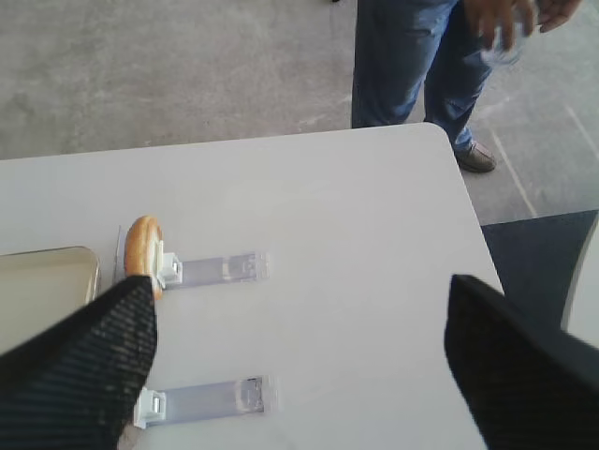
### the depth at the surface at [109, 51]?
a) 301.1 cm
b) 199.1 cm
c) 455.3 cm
b)

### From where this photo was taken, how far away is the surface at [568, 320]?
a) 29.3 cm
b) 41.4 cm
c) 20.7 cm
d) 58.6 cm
d)

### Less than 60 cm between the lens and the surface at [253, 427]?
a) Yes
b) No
a)

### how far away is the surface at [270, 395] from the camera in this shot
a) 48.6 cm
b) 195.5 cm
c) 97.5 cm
a)

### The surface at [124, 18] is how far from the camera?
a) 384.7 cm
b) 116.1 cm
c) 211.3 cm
c)

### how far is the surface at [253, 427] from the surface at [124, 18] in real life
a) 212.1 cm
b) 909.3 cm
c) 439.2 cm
a)

